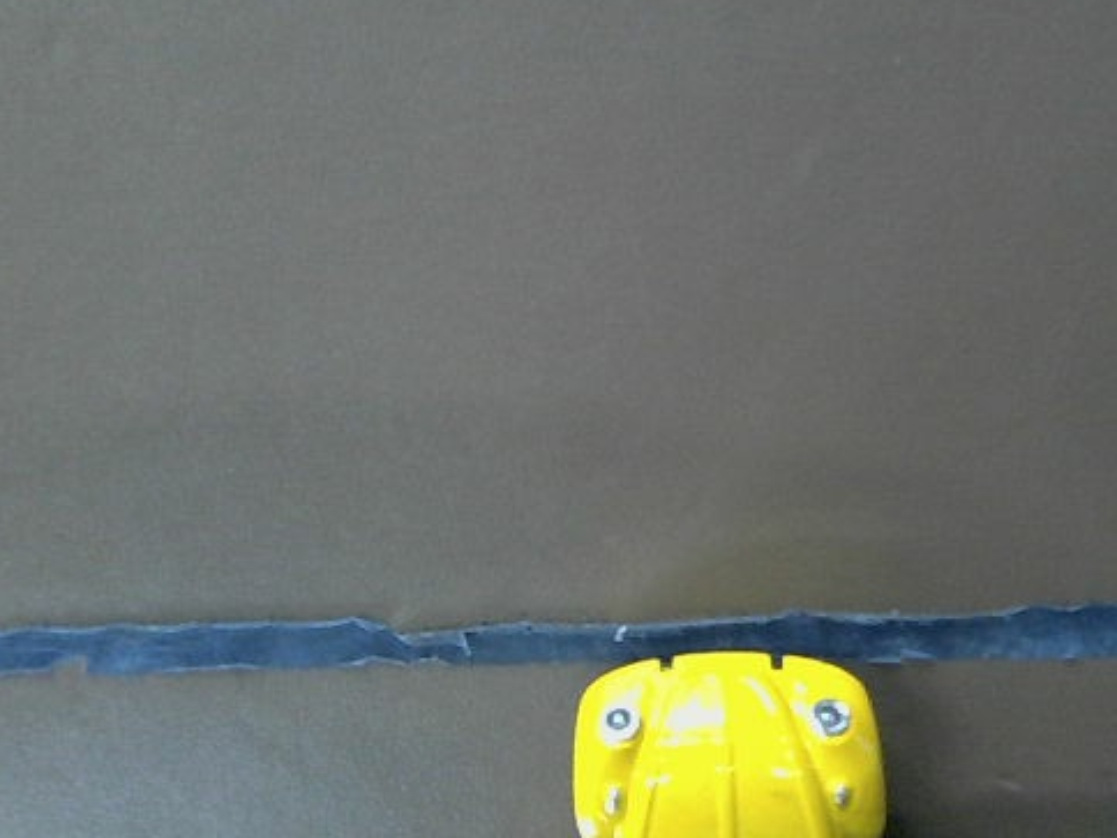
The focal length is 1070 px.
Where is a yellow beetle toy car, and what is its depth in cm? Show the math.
Pixel: (730, 786)
Edges: (575, 781), (885, 781)
Apparent span = 885 - 575 = 310 px
True span ~ 4.6 cm
Depth = focal length * true span / apparent span = 1070 * 4.6 / 310 = 15.9 cm
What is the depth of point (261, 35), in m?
0.16
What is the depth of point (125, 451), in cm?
17.7
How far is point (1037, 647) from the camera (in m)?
0.18
